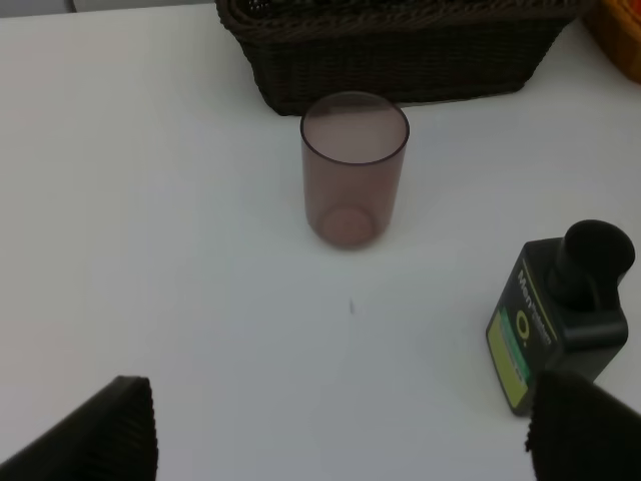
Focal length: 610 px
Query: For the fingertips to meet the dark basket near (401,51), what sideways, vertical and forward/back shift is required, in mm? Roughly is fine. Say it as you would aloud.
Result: fifty-seven millimetres to the right, then twenty-seven millimetres up, then three hundred eighty-nine millimetres forward
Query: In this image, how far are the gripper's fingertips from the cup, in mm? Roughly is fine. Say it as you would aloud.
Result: two hundred thirty-nine millimetres
